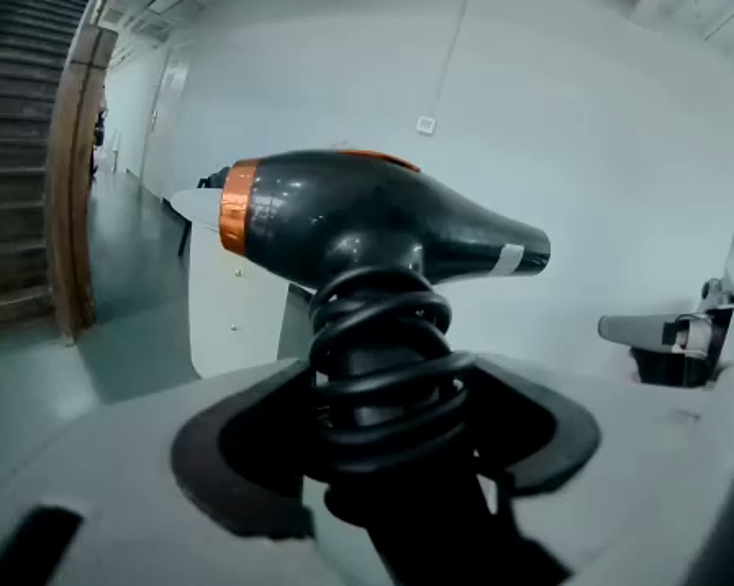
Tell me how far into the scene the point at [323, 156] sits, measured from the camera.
10.8 cm
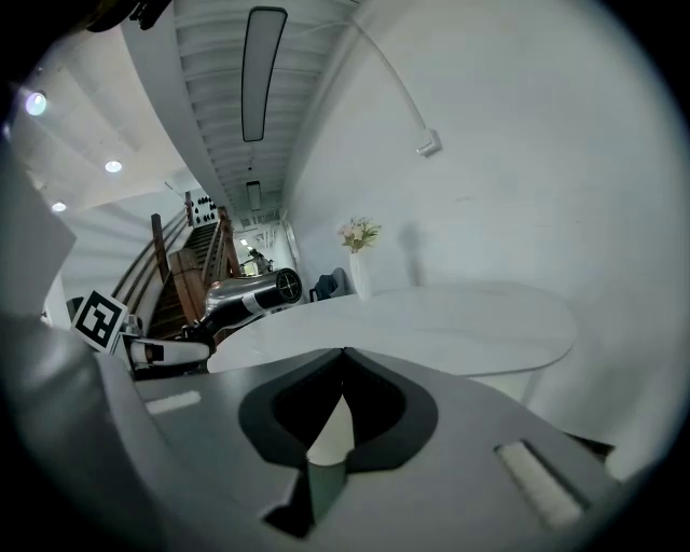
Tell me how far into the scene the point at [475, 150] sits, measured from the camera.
39.7 cm
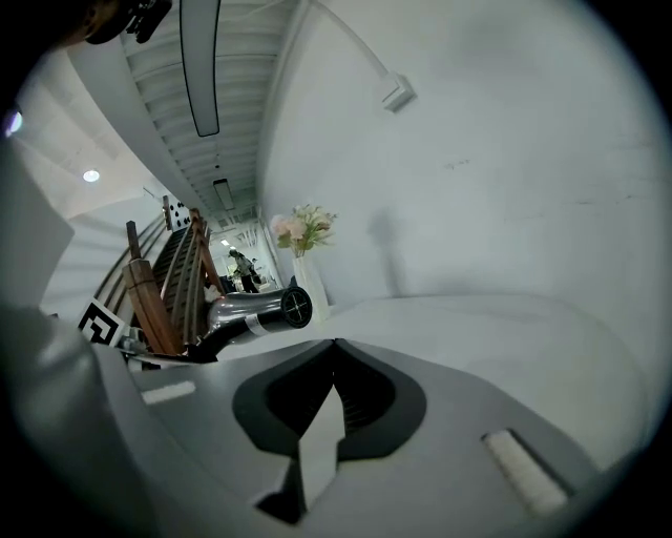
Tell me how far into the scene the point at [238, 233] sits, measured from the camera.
390.0 cm
